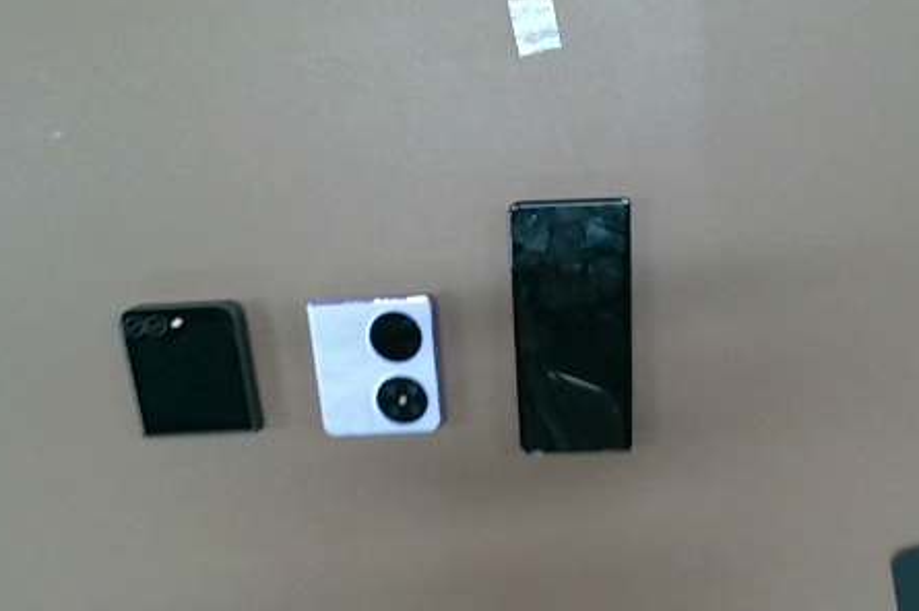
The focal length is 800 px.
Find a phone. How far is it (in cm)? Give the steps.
Pixel: (568, 242)
Opposite edges: (571, 201), (571, 451)
Span in the image = 451 - 201 = 250 px
Physical span: about 15.4 cm
Depth = focal length * physical span / span in the image = 800 * 15.4 / 250 = 49.3 cm
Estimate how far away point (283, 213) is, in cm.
47.5
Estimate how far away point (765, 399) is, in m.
0.513
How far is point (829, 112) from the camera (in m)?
0.456
